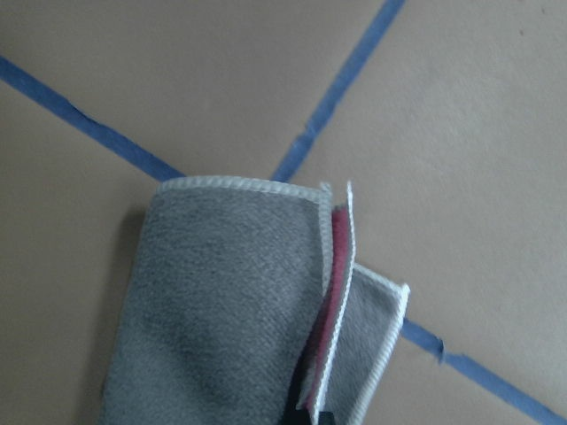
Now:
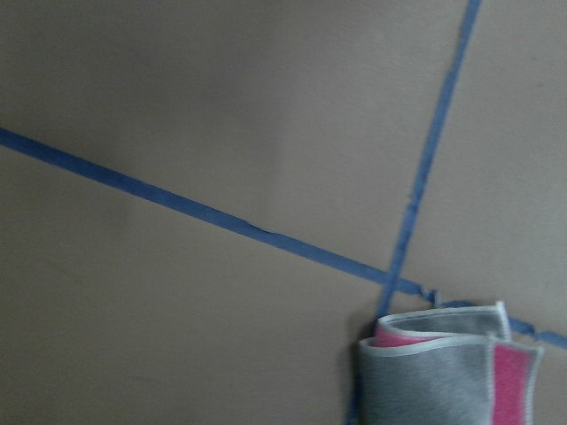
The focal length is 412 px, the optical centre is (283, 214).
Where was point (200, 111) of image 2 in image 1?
out of view
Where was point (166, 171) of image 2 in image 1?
[17, 37]
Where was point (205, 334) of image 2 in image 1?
[19, 249]
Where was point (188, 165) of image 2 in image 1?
[47, 35]
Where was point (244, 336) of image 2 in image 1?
[69, 263]
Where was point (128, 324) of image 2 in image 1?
out of view
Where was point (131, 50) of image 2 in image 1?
out of view
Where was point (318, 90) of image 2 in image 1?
out of view
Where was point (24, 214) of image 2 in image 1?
out of view
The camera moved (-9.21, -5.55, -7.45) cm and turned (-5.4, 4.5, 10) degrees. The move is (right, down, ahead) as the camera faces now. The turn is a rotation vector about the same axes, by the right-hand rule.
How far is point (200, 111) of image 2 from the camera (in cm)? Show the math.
In image 1: out of view, so can't triangulate
Depth: about 26.9 cm
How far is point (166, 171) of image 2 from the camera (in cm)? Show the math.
In image 1: (17, 37)
Lens distortion: small
Corrected for the turn = (17, 37) rotated by (5.4, -4.5, -10) degrees = (-78, 35)
Shift in x = -78 - 166 = -244 px
Pixels from centre = -78 - 283 = -361 px
Depth = (focal length * move right - pixels from centre * move ahead) / shift = (412 * (-9.21) - (-361) * (-7.45)) / (-244) = (-3794.52 - 2689.45) / (-244) = -6483.97 / (-244) = 26.6 cm
